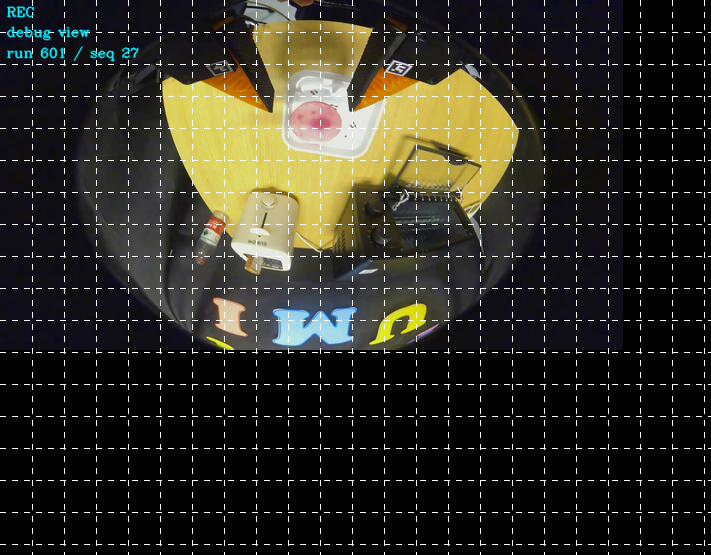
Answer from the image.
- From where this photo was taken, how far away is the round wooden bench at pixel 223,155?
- Around 31.9 cm.
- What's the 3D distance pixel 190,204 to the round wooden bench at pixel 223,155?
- Around 58.4 cm.
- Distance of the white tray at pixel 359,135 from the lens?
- Around 26.5 cm.
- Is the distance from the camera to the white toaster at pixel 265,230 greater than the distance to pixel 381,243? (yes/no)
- Yes.
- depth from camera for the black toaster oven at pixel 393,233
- Around 22.0 cm.
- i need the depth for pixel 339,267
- Around 29.9 cm.
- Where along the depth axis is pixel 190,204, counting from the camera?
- Around 64.2 cm.
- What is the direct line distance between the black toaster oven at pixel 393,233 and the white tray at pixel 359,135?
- Around 20.3 cm.
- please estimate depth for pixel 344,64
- Around 18.0 cm.
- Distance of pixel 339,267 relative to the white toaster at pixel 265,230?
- Around 20.5 cm.
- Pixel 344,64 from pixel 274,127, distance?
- Around 17.0 cm.
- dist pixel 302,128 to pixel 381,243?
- Around 25.4 cm.
